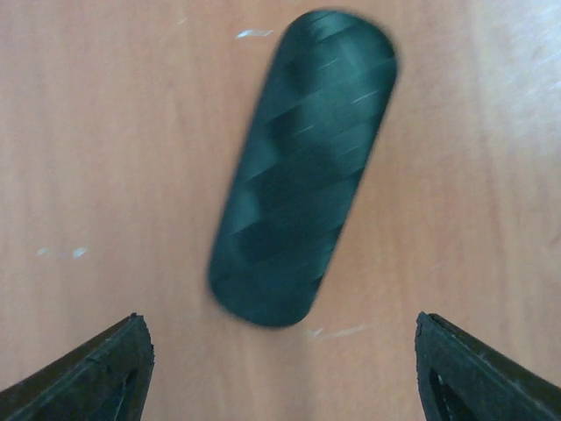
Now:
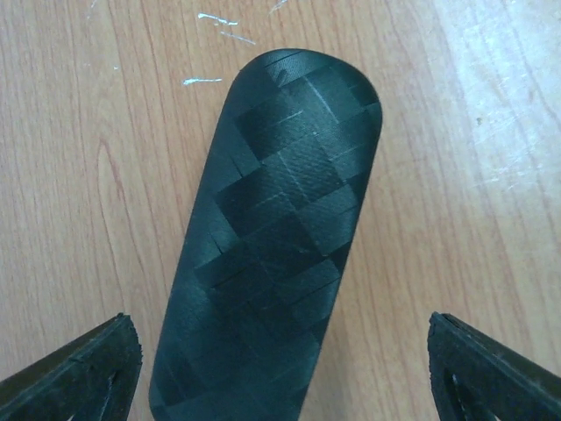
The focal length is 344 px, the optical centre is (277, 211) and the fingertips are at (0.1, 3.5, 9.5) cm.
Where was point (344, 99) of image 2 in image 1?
[368, 53]
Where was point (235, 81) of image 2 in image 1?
[282, 34]
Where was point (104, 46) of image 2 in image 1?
[174, 1]
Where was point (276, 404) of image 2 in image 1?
[296, 288]
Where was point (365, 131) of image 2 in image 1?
[383, 80]
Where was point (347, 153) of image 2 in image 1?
[365, 98]
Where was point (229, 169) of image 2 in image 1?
[273, 106]
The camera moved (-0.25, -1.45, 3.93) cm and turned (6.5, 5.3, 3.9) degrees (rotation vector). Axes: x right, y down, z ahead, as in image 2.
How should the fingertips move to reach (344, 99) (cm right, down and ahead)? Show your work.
Same point in image 1: (368, 53)
Lens distortion: small
With the camera's turn undone = (368, 53) rotated by (-6.5, -5.3, -3.9) degrees = (323, 96)
Disparity in x = 323 - 344 = -21 px
Pixels from centre = 323 - 277 = 46 px
Depth = (focal length * move right - pixels from centre * move ahead) / disparity = (344 * (-0.25) - 46 * 3.93) / (-21) = (-86 - 180.78) / (-21) = -266.78 / (-21) = 12.7 cm
Right of the camera = (x - centre x) * depth / focal length = (344 - 277) * 12.7 / 344 = 2.5 cm
Down from the camera = (y - centre y) * depth / focal length = (99 - 211) * 12.7 / 344 = -4.1 cm
Offset = (right, down, depth) - fingertips = (2.5, -4.1, 12.7) - (0.1, 3.5, 9.5) = (2.4, -7.6, 3.2) cm
Between the fingers? no
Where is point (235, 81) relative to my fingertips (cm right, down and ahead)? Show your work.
Same point in image 1: (282, 34)
Lens distortion: small
With the camera's turn undone = (282, 34) rotated by (-6.5, -5.3, -3.9) degrees = (240, 81)
Disparity in x = 240 - 235 = 5 px, too small to triangulate
Estimated depth ~ 12.9 cm
Right of the camera = (x - centre x) * depth / focal length = (235 - 277) * 12.9 / 344 = -1.6 cm
Down from the camera = (y - centre y) * depth / focal length = (81 - 211) * 12.9 / 344 = -4.9 cm
Offset = (right, down, depth) - fingertips = (-1.6, -4.9, 12.9) - (0.1, 3.5, 9.5) = (-1.7, -8.4, 3.4) cm
Between the fingers? no
